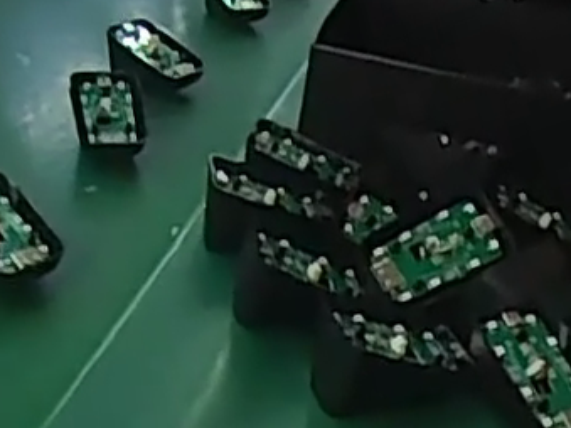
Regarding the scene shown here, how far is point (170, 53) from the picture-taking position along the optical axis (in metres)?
0.75

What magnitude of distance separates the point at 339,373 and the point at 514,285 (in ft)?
0.32

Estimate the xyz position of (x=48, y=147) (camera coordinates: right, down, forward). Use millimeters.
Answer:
(-217, -61, 984)

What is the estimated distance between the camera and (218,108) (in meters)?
0.76

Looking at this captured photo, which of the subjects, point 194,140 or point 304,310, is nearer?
point 304,310

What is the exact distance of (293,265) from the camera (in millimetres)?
501

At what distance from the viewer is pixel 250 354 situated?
0.48 metres

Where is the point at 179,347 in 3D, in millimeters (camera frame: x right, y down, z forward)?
(-49, 62, 495)

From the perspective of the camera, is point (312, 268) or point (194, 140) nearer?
point (312, 268)

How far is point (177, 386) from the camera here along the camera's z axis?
0.47 m

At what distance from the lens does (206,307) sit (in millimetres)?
528

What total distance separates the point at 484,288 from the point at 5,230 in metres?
0.23

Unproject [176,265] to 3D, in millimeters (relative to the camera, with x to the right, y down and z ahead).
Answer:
(-55, 26, 542)

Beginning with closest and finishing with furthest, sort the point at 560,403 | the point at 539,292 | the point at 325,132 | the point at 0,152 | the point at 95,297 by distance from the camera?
the point at 560,403, the point at 539,292, the point at 95,297, the point at 325,132, the point at 0,152

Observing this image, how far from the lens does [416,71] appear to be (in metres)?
0.59

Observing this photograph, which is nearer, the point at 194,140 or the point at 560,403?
the point at 560,403

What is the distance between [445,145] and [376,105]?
4.8 centimetres

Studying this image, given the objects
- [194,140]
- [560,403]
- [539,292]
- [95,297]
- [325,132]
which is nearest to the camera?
[560,403]

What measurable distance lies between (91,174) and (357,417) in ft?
0.79

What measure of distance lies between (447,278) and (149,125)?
243 mm

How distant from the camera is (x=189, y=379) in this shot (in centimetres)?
48.0

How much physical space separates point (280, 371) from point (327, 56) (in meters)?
0.19

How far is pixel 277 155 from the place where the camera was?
59.9 centimetres
